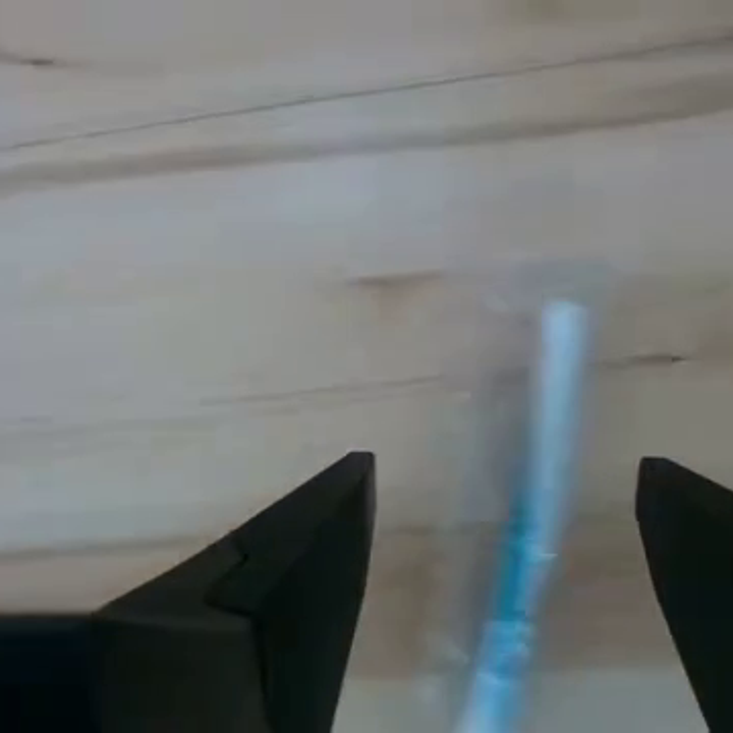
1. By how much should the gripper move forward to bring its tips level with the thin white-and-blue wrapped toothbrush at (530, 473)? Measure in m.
The thin white-and-blue wrapped toothbrush at (530, 473) is 0.025 metres ahead.
